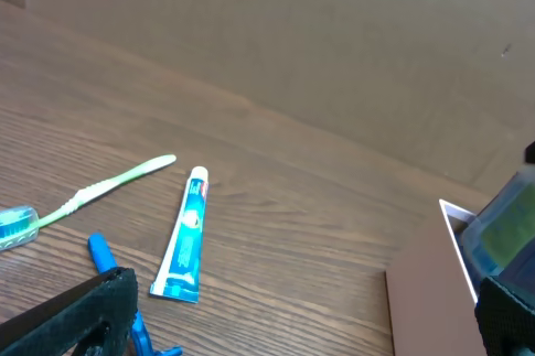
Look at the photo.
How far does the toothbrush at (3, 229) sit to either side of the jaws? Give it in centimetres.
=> It comes to 19.8cm to the left.
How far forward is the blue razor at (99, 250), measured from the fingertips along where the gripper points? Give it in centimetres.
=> Still 12.8cm.
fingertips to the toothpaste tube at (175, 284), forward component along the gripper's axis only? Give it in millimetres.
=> Looks like 122mm.
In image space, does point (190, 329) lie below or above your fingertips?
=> Point (190, 329) appears below the fingertips in the picture.
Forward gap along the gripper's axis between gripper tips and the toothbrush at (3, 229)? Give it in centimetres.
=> 11.9cm from the fingertips.
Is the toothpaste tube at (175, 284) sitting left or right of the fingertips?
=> Easy: left.
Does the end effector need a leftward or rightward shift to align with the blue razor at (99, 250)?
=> The blue razor at (99, 250)? left.
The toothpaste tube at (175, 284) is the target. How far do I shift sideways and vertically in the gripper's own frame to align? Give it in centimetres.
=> Move 9.3cm to the left and 12.1cm down.
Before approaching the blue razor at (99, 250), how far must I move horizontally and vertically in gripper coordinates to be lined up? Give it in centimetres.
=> Move 14.5cm to the left and 9.5cm down.
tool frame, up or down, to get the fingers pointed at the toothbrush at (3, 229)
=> Move down.
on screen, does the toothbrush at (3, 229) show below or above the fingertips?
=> The toothbrush at (3, 229) appears above the fingertips in the picture.
